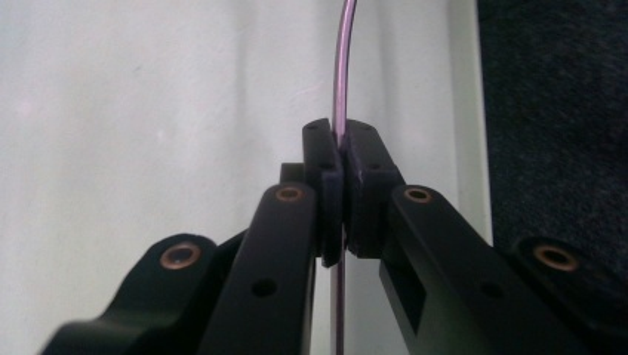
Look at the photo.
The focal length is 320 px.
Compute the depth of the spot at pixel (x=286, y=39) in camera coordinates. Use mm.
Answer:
Somewhere near 171 millimeters.
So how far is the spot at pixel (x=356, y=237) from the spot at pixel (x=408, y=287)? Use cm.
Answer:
1.9 centimeters or so.
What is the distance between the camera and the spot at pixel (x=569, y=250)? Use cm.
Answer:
Approximately 6.4 centimeters.
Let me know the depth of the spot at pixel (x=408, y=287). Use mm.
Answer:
The camera is 75 millimeters from the spot at pixel (x=408, y=287).
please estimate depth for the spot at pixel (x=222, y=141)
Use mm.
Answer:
Approximately 163 millimeters.
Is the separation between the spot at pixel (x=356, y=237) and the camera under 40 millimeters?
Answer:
no
